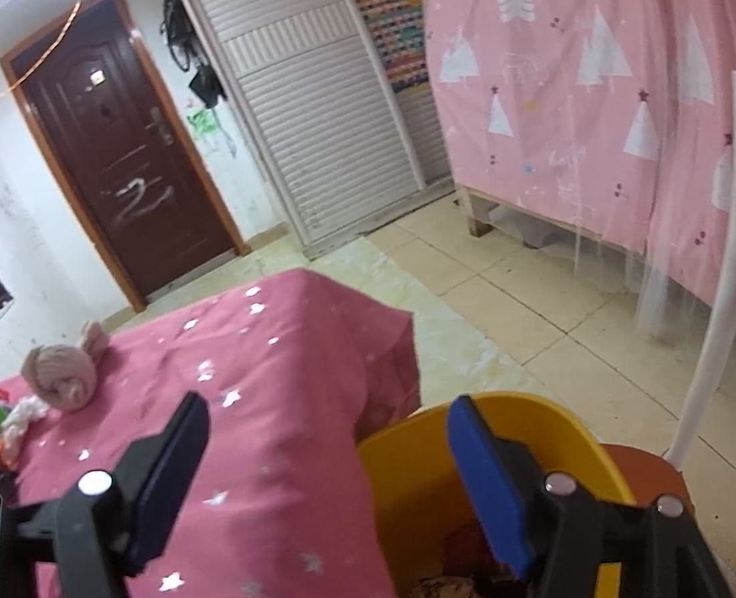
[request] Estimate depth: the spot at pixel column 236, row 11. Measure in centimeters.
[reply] The spot at pixel column 236, row 11 lies at roughly 151.9 centimeters from the camera.
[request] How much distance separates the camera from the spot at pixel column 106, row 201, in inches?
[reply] The camera is separated from the spot at pixel column 106, row 201 by 86.2 inches.
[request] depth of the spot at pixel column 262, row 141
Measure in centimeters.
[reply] Seen from the camera, the spot at pixel column 262, row 141 lies at a depth of 183.9 centimeters.
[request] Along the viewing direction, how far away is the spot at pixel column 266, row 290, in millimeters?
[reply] The depth of the spot at pixel column 266, row 290 is 334 millimeters.
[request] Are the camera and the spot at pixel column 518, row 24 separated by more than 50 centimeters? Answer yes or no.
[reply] yes
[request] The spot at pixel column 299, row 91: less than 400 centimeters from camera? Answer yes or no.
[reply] yes
